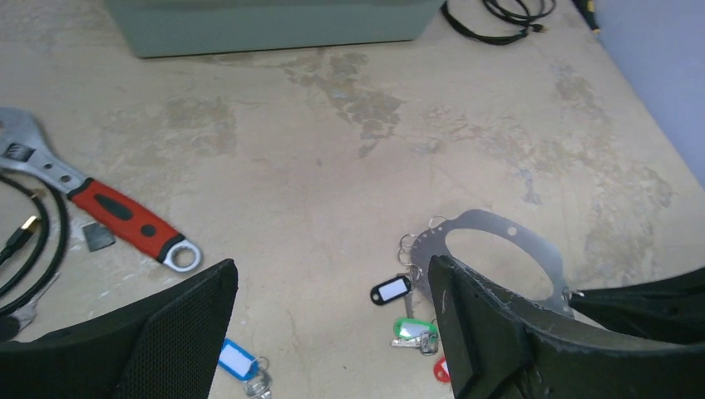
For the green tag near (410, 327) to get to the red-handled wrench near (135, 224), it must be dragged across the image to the left.
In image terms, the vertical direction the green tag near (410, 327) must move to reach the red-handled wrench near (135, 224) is up.
